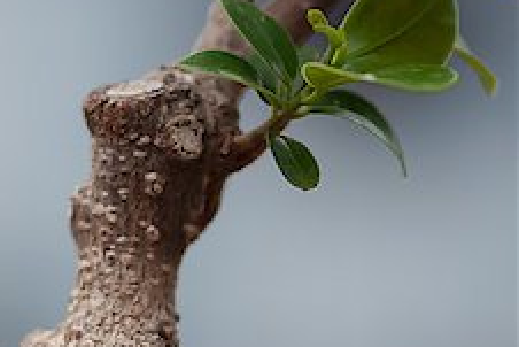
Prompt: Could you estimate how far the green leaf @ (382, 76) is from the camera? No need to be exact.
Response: approximately 53 cm

